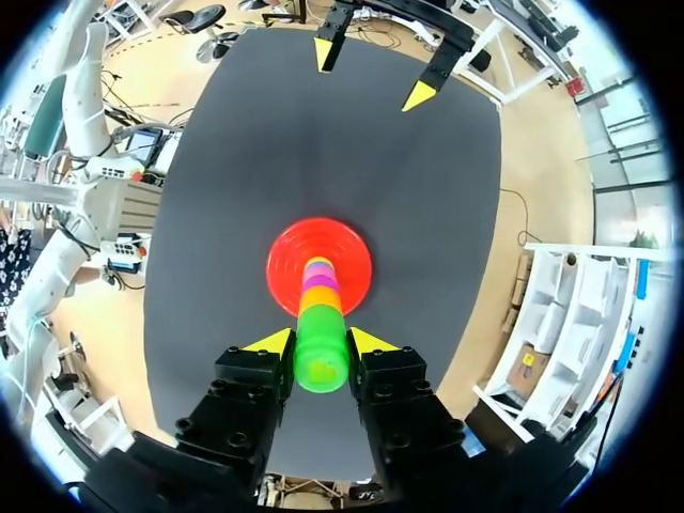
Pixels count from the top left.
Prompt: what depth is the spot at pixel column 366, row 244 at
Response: Roughly 38.0 centimeters

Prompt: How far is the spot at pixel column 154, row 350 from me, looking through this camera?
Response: Roughly 36.8 centimeters

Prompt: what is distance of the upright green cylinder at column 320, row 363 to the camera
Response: Roughly 7.2 centimeters

